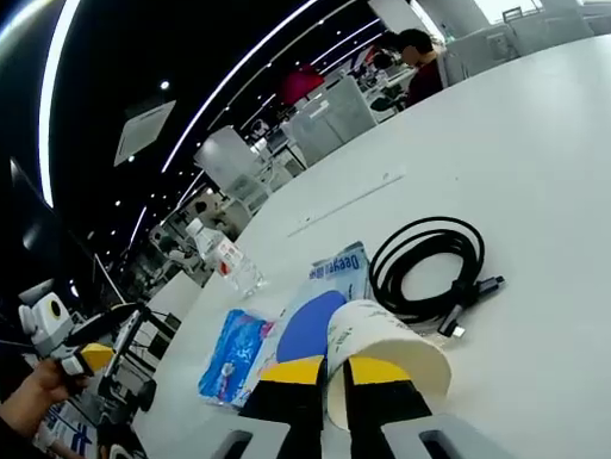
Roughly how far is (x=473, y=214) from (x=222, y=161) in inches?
198.30

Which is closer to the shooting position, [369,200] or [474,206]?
[474,206]

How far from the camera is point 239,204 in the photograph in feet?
13.443

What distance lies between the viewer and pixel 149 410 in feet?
1.334

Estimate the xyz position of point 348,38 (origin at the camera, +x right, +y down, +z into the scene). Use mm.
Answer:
(875, -4522, 4657)

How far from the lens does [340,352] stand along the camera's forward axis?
0.390ft

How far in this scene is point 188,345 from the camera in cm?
53.2

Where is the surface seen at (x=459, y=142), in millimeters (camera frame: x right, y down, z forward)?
(272, -163, 377)

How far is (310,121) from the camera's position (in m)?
1.216

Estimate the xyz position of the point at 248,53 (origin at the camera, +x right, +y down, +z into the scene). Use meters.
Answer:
(-1.143, -3.307, 3.819)

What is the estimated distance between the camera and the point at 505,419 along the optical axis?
0.262ft

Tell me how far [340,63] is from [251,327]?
6.123 meters

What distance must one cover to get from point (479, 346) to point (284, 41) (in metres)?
5.682

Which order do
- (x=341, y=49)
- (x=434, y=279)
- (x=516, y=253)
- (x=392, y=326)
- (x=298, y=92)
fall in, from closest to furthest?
1. (x=392, y=326)
2. (x=516, y=253)
3. (x=434, y=279)
4. (x=298, y=92)
5. (x=341, y=49)

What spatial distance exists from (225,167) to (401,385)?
200.65 inches

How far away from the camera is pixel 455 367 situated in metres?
0.134

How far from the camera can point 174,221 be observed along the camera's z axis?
510.7 centimetres

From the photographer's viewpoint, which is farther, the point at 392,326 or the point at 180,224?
the point at 180,224

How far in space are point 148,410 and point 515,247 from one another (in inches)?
29.94

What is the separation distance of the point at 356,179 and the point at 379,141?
25.6cm

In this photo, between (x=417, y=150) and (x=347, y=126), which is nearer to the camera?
(x=417, y=150)

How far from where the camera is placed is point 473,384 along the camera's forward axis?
11.5 cm

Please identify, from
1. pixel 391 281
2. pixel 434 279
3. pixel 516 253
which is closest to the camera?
pixel 516 253
